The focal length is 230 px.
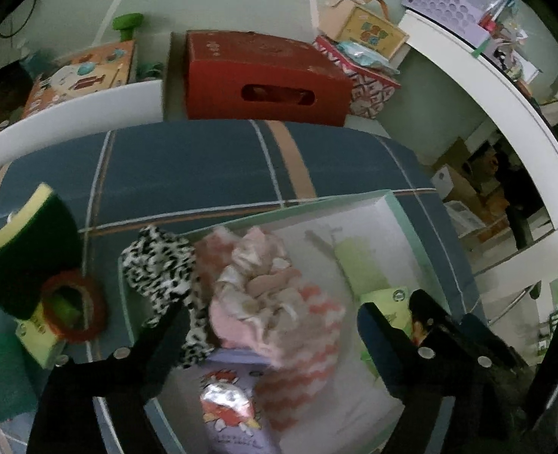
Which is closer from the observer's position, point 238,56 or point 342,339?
point 342,339

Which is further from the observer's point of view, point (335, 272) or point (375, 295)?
point (335, 272)

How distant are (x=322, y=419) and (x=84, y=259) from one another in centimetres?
25.8

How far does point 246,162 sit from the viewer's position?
10.42 inches

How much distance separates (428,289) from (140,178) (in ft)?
1.168

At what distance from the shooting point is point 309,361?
0.153 meters

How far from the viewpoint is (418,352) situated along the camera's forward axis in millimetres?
65

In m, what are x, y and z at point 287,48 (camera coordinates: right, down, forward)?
(0.023, -0.413, 0.425)

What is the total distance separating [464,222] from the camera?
0.552 metres

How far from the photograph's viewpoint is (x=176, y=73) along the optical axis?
0.432m

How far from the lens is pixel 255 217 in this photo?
19.4 centimetres

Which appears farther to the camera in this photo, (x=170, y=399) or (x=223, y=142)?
(x=223, y=142)

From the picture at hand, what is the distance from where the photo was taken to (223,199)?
0.230 metres

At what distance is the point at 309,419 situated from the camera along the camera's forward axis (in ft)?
0.486

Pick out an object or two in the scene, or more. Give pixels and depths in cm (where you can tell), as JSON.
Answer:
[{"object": "purple cartoon-printed packet", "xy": [231, 405], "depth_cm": 11.5}, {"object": "black-and-white spotted fabric", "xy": [158, 266], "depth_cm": 13.6}, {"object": "red cardboard box", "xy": [265, 75], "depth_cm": 35.2}, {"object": "red ring", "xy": [75, 307]}]

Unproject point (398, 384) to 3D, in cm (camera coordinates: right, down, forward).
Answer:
(4.1, 5.2, 5.8)

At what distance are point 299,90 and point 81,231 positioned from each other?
423 mm

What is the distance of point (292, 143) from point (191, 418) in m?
0.329
